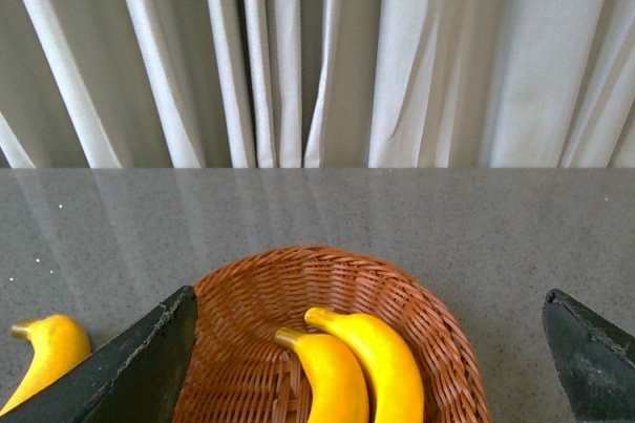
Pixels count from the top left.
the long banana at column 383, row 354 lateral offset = right: 2.5 cm
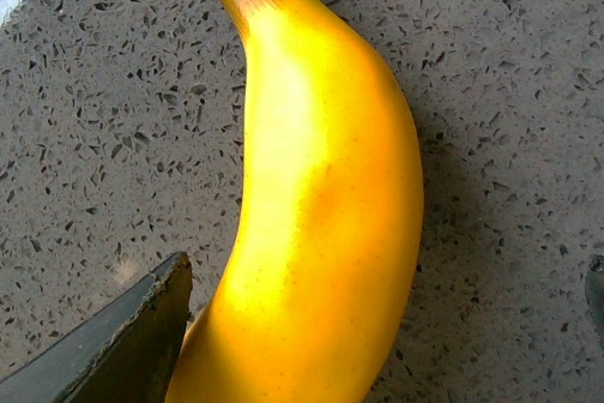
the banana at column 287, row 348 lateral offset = left: 1.9 cm
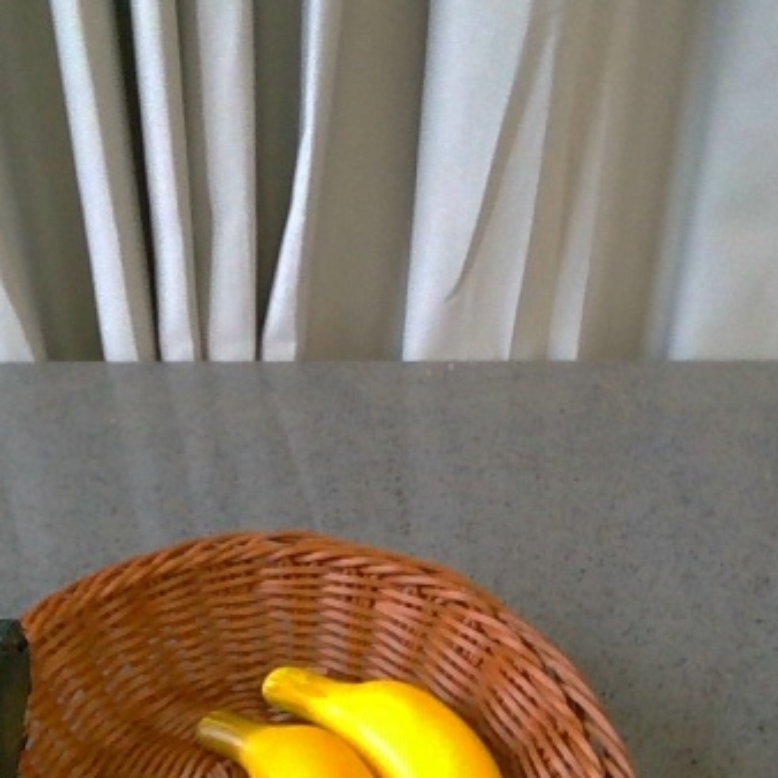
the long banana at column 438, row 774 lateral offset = right: 2.5 cm
